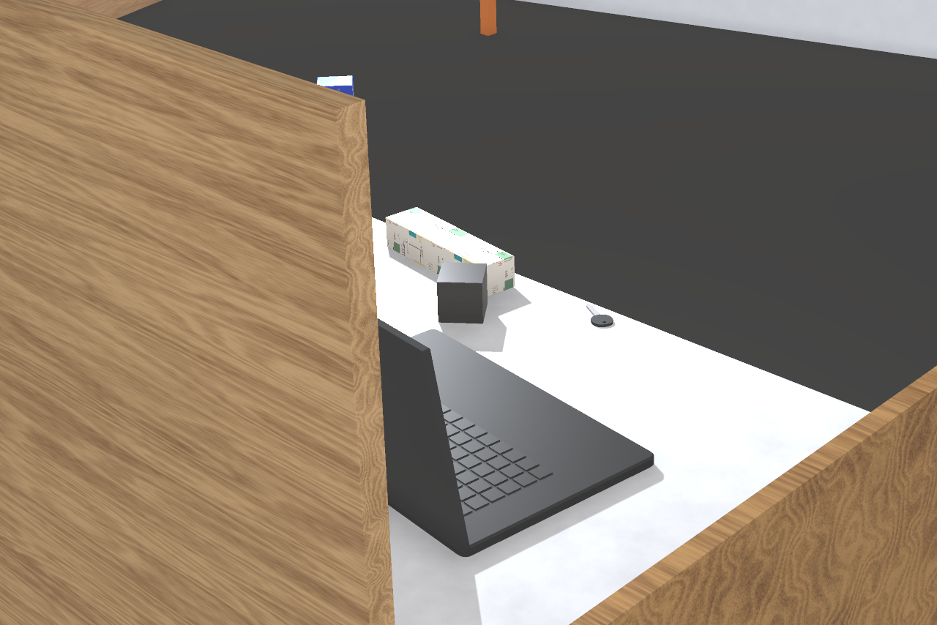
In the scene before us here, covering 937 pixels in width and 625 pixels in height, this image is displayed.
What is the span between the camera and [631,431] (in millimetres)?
1589

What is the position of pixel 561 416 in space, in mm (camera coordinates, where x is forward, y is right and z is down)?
(1595, 91, 101)

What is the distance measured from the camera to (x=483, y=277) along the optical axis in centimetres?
178.9

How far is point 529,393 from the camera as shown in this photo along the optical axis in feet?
5.367

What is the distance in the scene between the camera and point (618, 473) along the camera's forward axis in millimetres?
1502

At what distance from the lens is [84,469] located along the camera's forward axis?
1.143m

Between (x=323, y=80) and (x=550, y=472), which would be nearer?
(x=550, y=472)

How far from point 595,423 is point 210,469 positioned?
632 mm

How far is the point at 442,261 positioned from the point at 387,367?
0.557 m

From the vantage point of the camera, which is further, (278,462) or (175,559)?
(175,559)

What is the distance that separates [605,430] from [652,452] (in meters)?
0.051

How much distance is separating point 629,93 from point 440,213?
3.206ft

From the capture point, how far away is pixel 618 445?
1.544 meters

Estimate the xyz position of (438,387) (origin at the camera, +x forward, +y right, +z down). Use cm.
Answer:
(165.1, -3.0, 7.6)

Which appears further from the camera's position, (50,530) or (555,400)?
(555,400)

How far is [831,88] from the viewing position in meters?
4.655

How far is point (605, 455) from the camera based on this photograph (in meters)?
1.529

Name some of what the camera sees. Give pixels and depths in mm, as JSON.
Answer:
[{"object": "box", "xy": [447, 246], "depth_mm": 1885}, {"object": "block", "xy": [462, 293], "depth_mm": 1784}]
